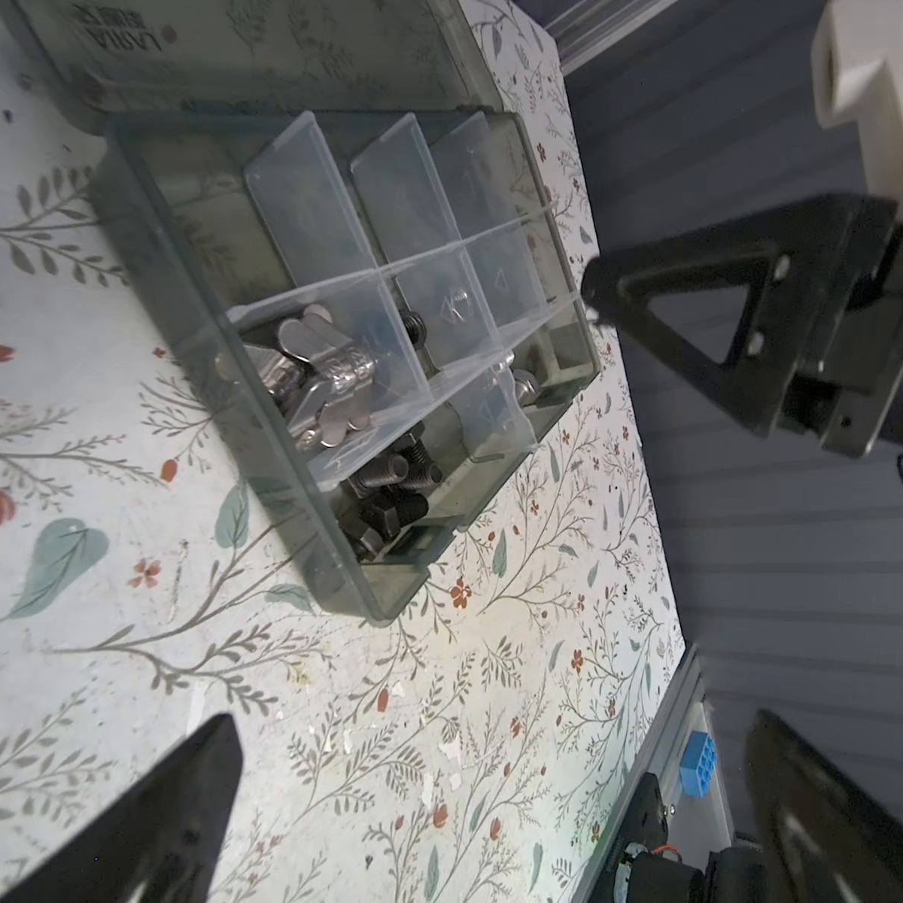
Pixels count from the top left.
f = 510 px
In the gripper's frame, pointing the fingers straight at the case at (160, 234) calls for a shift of 109 millimetres to the left and 72 millimetres up.
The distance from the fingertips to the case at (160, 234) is 179 millimetres.
